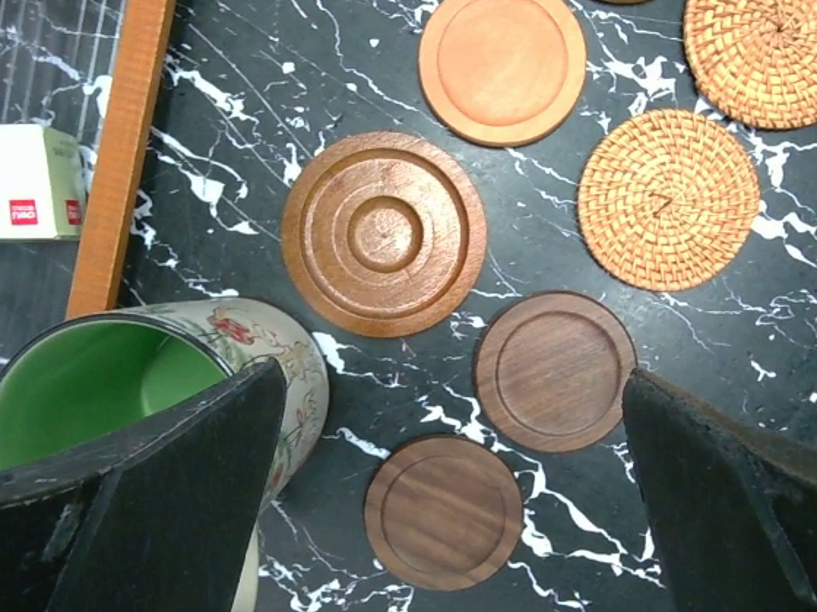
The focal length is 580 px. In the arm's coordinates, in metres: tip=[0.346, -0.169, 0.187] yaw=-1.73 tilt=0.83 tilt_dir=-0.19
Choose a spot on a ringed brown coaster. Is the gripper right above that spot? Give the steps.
Ringed brown coaster: at (382, 232)
Spot straight below the gripper: (446, 328)
Offset right in the picture: about -0.036 m
Offset up in the picture: about 0.052 m
Picture right, in the arm's axes = (cos(yaw), sin(yaw)) = (cos(-1.73), sin(-1.73)) = (-0.159, -0.987)
Picture up, in the arm's axes = (-sin(yaw), cos(yaw)) = (0.987, -0.159)
Move = offset right * picture right + offset up * picture up = -0.036 * (-0.159, -0.987) + 0.052 * (0.987, -0.159) = (0.057, 0.027) m
Goal = tip + move = (0.346, -0.169) + (0.057, 0.027) = (0.403, -0.142) m
Distance to move = sqrt(0.057^2 + 0.027^2) = 0.063 m
Lined up (within 0.02 m)? 0.063 >= 0.02, so no
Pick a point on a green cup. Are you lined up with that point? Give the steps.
Green cup: at (91, 377)
Spot straight below the gripper: (446, 328)
Offset right in the picture: about -0.153 m
Offset up in the picture: about -0.017 m
Picture right, in the arm's axes = (cos(yaw), sin(yaw)) = (cos(-1.73), sin(-1.73)) = (-0.159, -0.987)
Picture up, in the arm's axes = (-sin(yaw), cos(yaw)) = (0.987, -0.159)
Move = offset right * picture right + offset up * picture up = -0.153 * (-0.159, -0.987) + (-0.017) * (0.987, -0.159) = (0.008, 0.154) m
Goal = tip + move = (0.346, -0.169) + (0.008, 0.154) = (0.354, -0.015) m
Distance to move = sqrt(0.008^2 + 0.154^2) = 0.154 m
Lined up (within 0.02 m)? 0.154 >= 0.02, so no
